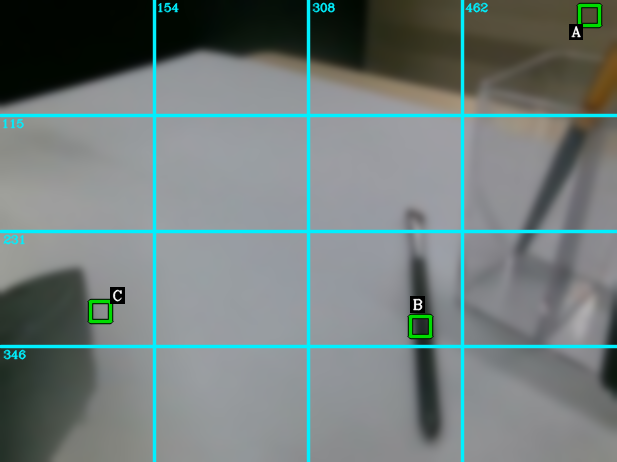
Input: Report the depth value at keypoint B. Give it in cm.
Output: 22.3 centimetres
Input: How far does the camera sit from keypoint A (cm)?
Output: 131.2 centimetres
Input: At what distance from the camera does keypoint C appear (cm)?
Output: 25.4 centimetres
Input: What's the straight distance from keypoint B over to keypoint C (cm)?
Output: 15.3 centimetres
